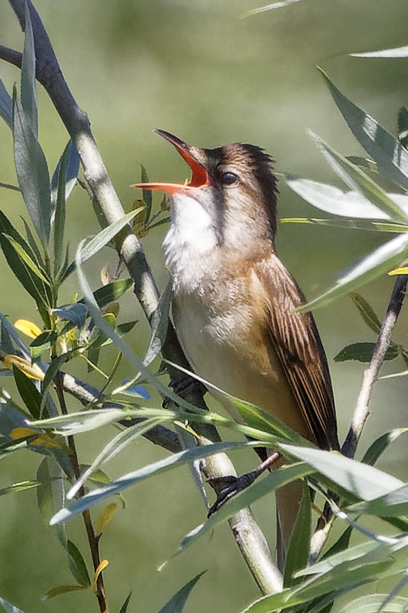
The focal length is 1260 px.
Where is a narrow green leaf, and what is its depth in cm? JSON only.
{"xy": [141, 477], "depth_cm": 50.1}
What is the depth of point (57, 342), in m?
0.578
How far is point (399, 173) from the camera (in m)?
0.533
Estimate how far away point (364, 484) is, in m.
0.494
